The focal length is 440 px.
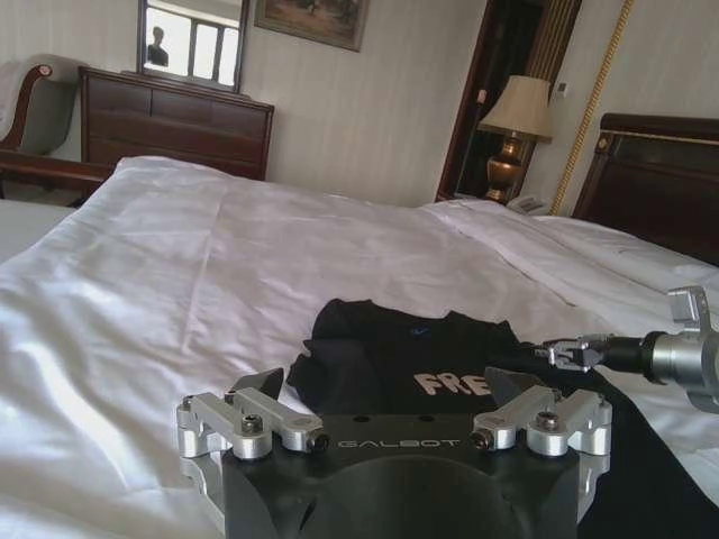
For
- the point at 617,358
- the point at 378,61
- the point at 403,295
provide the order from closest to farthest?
the point at 617,358
the point at 403,295
the point at 378,61

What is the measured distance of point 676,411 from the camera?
25.73 inches

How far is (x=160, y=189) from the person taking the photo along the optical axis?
48.90 inches

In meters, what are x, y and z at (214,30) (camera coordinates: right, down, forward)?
(-1.044, -1.732, 3.102)

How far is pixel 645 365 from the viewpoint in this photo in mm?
566

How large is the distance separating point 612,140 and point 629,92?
25.1 cm

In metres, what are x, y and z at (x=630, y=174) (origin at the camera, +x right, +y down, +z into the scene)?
(1.264, -0.477, 2.069)

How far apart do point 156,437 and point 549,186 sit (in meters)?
2.668

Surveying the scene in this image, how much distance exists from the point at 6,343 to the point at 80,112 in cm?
306.4

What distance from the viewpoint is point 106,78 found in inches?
105.02

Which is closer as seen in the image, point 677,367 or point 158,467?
point 158,467

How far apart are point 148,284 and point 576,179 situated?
2380mm

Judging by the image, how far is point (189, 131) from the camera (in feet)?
9.490

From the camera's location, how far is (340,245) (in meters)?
1.088

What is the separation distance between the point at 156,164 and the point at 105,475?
1361mm

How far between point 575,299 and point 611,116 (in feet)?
5.014

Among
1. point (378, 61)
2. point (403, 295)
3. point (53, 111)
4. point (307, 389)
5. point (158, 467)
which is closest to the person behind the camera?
point (158, 467)

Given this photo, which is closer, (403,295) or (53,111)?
(403,295)

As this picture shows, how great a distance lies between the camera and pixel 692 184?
5.874ft

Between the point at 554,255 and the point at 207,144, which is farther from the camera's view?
the point at 207,144

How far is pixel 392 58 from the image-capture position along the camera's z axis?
3.514m

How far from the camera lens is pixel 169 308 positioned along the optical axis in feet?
2.021

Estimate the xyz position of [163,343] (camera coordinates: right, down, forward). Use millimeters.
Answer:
(-243, 82, 541)
